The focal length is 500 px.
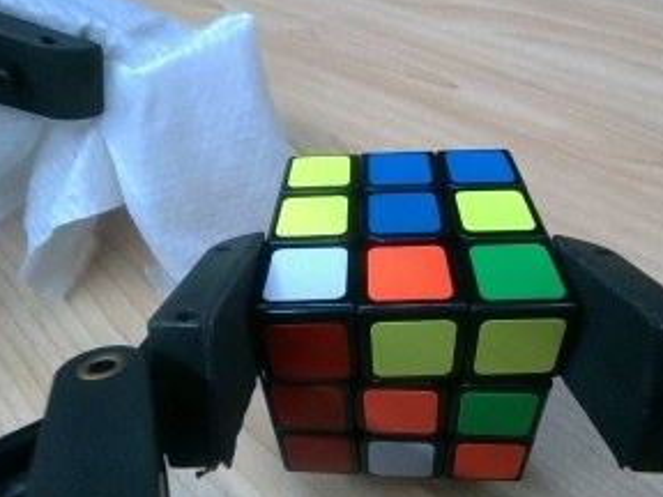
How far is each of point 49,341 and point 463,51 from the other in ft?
0.72

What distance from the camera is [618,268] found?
0.242 feet

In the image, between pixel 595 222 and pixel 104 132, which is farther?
pixel 595 222

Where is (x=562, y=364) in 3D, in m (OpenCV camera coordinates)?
(0.038, 0.019, 0.081)

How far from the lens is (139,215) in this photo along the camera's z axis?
0.504 feet

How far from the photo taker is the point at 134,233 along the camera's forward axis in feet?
0.69

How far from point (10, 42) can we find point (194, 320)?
0.344 ft

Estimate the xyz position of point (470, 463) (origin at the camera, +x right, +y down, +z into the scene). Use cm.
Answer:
(2.8, 4.4, 10.0)

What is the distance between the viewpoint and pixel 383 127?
0.726 feet

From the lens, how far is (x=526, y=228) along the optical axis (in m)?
0.09

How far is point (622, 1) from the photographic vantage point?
0.24m

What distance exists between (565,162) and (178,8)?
0.902 ft

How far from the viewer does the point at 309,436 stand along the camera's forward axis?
0.319 feet

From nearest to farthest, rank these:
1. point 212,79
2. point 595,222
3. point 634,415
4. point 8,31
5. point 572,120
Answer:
point 634,415 < point 8,31 < point 212,79 < point 595,222 < point 572,120

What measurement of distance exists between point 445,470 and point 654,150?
15.2 cm

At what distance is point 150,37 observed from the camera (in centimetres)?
14.4

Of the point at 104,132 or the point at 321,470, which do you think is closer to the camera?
the point at 321,470
